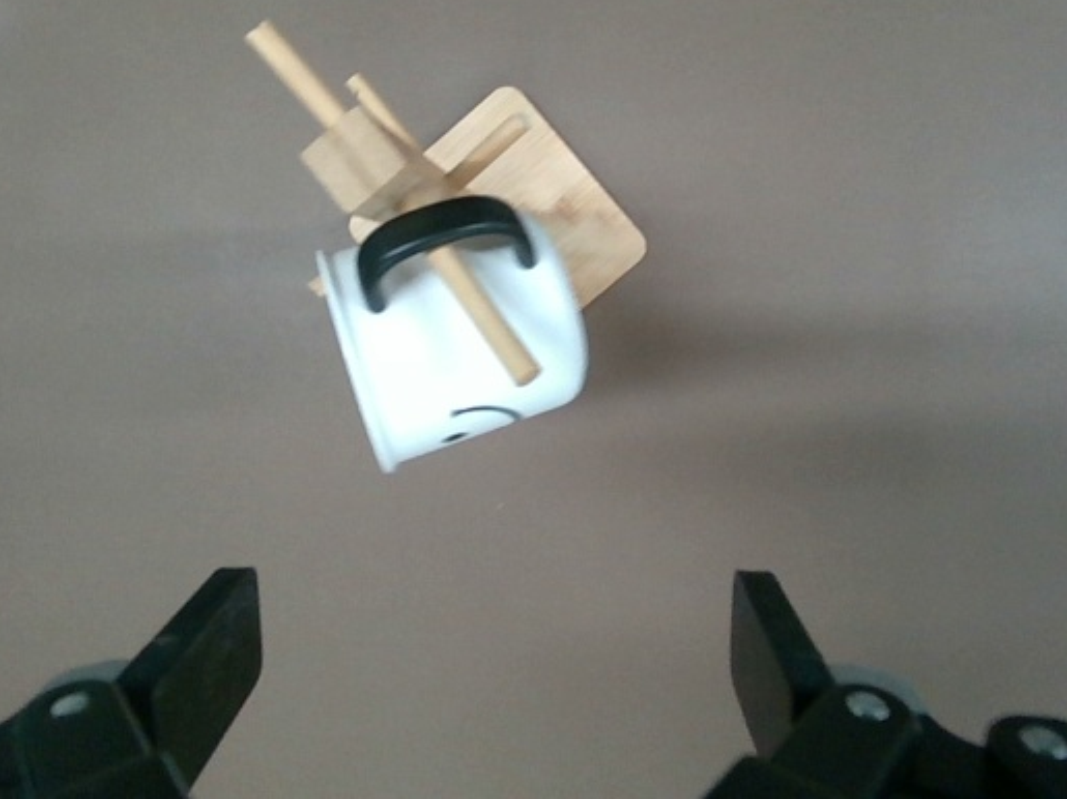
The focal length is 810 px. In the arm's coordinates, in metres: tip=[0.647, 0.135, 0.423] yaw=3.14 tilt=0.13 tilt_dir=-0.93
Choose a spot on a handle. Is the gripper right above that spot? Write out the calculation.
Handle: at (450, 220)
Going straight down, the gripper lands at: (582, 407)
Error right in the picture ≈ -0.029 m
Error up in the picture ≈ 0.095 m
Picture right, in the arm's axes = (cos(yaw), sin(yaw)) = (cos(3.14), sin(3.14)) = (-1.000, 0.002)
Picture up, in the arm's axes = (-sin(yaw), cos(yaw)) = (-0.002, -1.000)
Move = error right × picture right + error up × picture up = -0.029 × (-1.000, 0.002) + 0.095 × (-0.002, -1.000) = (0.029, -0.095) m
Target = tip + move = (0.647, 0.135) + (0.029, -0.095) = (0.676, 0.040) m
Length of the move = √(0.029² + (-0.095)²) = 0.099 m
Lined up (within 0.02 m)? 0.099 ≥ 0.02, so no
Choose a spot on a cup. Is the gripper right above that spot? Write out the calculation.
Cup: at (431, 386)
Going straight down, the gripper lands at: (582, 407)
Error right in the picture ≈ -0.044 m
Error up in the picture ≈ 0.038 m
Picture right, in the arm's axes = (cos(yaw), sin(yaw)) = (cos(3.14), sin(3.14)) = (-1.000, 0.002)
Picture up, in the arm's axes = (-sin(yaw), cos(yaw)) = (-0.002, -1.000)
Move = error right × picture right + error up × picture up = -0.044 × (-1.000, 0.002) + 0.038 × (-0.002, -1.000) = (0.044, -0.038) m
Target = tip + move = (0.647, 0.135) + (0.044, -0.038) = (0.691, 0.097) m
Length of the move = √(0.044² + (-0.038)²) = 0.058 m
Lined up (within 0.02 m)? 0.058 ≥ 0.02, so no
